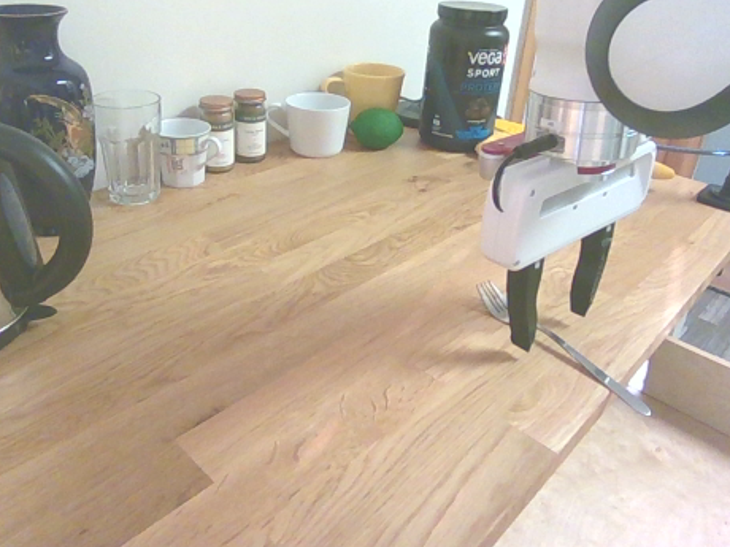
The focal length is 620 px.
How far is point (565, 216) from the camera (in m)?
0.497
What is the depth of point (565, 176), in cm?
47.9
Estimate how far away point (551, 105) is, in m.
0.472
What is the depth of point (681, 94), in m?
0.334
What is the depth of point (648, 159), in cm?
54.8
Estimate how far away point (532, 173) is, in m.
0.456
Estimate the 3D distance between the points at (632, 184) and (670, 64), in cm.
24.6
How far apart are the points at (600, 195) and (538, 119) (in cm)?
9.5
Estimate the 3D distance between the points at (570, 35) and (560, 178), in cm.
10.6
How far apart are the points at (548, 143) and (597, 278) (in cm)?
17.8
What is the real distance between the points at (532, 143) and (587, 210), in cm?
9.5
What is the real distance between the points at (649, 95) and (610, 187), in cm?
20.1
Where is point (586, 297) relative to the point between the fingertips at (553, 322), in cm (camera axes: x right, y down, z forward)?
3.6, -2.2, 1.1
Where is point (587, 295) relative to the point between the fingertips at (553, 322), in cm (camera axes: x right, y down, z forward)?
3.6, -2.4, 0.9
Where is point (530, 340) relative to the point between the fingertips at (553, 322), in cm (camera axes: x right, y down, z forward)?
-3.3, 0.8, -3.7
